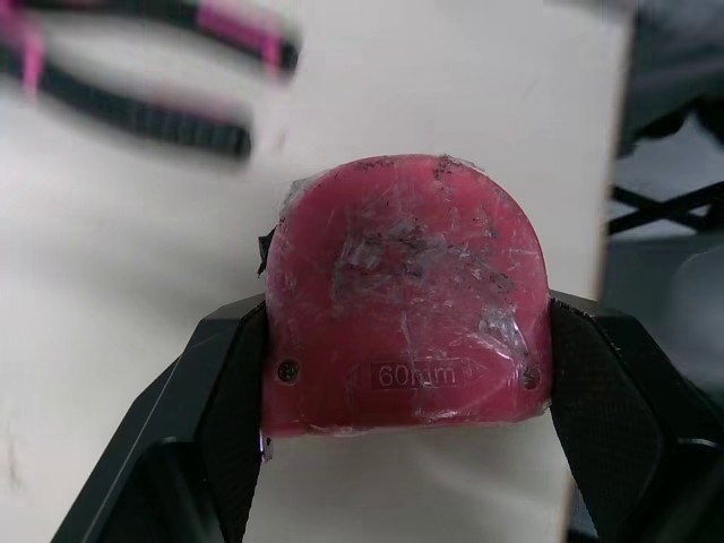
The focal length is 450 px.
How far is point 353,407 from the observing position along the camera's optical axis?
0.080m

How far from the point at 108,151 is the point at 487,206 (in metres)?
0.105

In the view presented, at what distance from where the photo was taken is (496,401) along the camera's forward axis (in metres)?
0.082

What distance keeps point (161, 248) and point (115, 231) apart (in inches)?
0.52

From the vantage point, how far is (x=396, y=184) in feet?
0.299

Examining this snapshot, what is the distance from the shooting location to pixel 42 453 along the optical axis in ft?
0.310

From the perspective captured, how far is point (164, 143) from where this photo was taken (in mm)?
123

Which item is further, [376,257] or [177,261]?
[177,261]

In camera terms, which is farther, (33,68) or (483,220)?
(33,68)

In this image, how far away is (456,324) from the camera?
0.277 feet

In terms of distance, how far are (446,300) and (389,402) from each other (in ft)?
0.072

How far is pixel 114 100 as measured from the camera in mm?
122

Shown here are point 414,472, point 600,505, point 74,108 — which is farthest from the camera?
point 74,108

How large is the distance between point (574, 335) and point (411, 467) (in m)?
0.045

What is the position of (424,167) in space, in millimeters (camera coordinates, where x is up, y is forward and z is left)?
(21, 92, -13)

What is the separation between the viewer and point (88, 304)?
0.108m

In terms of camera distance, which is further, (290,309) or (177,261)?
(177,261)

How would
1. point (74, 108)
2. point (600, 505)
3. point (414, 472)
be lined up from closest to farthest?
point (600, 505) → point (414, 472) → point (74, 108)

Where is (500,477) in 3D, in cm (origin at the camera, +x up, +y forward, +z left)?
(-4.7, 10.0, -3.1)

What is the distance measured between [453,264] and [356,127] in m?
0.074

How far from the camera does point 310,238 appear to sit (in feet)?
0.290

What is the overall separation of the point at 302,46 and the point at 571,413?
5.54 inches

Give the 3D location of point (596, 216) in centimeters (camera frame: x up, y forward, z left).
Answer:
(1.8, 14.3, -7.5)
